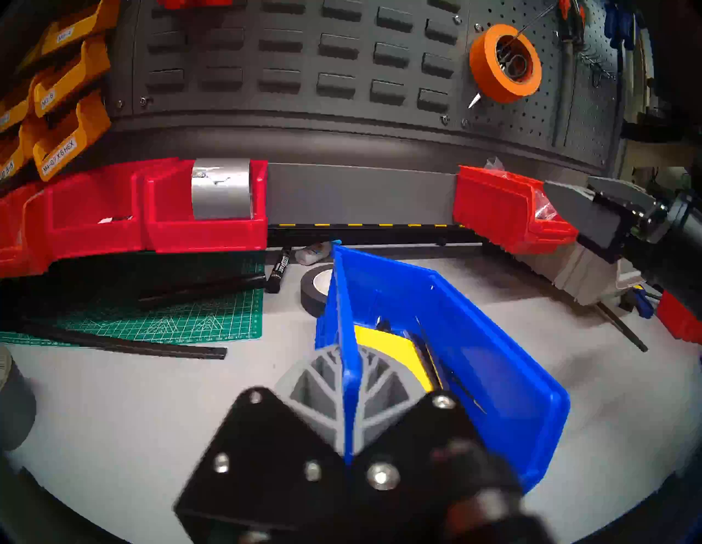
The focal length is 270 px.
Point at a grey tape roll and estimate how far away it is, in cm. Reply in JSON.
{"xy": [220, 186], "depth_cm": 22.0}
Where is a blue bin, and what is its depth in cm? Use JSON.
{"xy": [525, 403], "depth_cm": 11.5}
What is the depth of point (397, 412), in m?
0.073
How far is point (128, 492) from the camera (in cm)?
12.2
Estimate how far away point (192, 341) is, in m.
0.255
